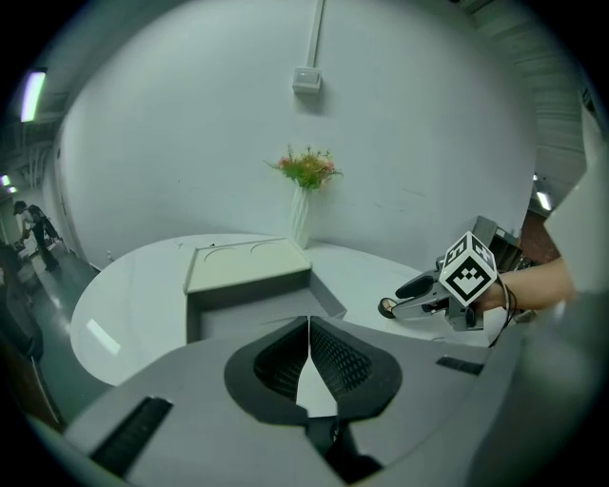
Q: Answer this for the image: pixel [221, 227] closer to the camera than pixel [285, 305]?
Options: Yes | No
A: No
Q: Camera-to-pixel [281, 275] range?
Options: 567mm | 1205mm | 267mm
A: 267mm
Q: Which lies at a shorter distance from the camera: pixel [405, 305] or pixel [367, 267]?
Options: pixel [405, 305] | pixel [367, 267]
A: pixel [405, 305]
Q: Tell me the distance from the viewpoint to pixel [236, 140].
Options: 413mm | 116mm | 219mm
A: 413mm
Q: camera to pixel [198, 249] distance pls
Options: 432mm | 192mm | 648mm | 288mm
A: 288mm
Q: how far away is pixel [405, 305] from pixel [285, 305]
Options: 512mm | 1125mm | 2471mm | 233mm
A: 233mm
